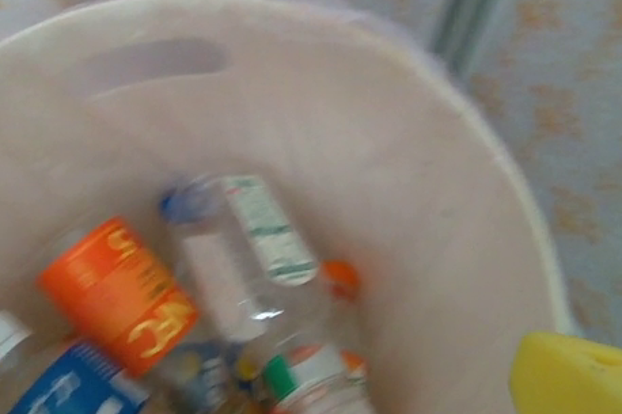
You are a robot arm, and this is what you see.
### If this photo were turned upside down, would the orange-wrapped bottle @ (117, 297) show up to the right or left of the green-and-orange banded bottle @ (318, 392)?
Right.

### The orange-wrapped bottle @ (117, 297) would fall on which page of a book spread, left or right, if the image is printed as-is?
Left.

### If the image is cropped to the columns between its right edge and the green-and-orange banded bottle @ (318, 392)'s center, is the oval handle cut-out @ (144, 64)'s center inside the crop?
No.

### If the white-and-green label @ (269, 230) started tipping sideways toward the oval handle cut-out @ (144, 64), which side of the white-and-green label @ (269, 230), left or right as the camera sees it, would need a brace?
Left.

